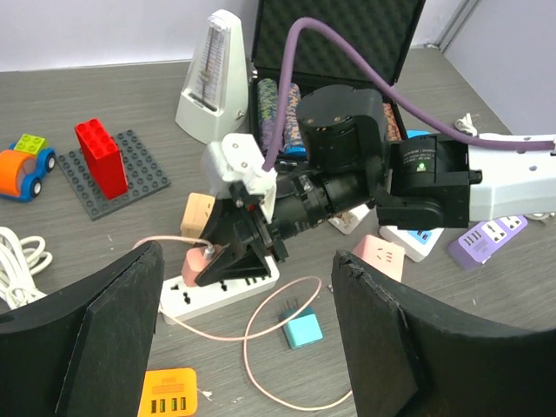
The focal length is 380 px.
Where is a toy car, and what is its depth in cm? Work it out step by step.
Position in the image: (23, 164)
Opposite edges: (5, 197), (39, 137)
Size in pixels = sqrt((39 - 5)**2 + (197 - 137)**2) = 69 px
Real size ~ 9.8 cm
Distance = focal length * real size / size in pixels = 380 * 9.8 / 69 = 54.0 cm
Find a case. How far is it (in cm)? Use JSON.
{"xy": [373, 23], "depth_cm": 69.8}
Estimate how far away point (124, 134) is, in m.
0.62
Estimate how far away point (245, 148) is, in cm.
29.7
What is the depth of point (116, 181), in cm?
52.5
